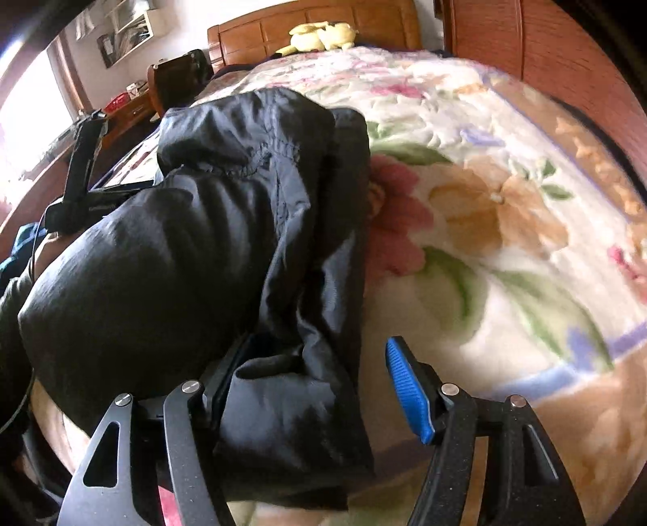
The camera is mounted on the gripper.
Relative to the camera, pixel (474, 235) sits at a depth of 0.198 m.
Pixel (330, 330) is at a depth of 0.118 m.
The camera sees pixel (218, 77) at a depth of 1.206 m.
